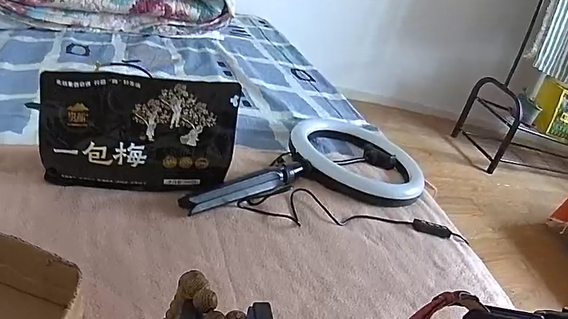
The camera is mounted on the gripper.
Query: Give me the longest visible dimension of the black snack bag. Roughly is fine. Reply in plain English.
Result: close to 24 centimeters
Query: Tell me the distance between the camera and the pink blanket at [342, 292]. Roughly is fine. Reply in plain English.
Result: 48 centimeters.
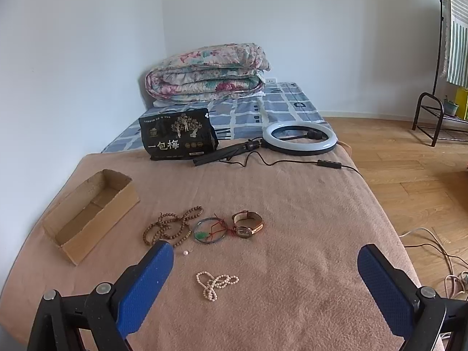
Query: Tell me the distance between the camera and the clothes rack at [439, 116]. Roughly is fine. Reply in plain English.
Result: 129 centimeters.
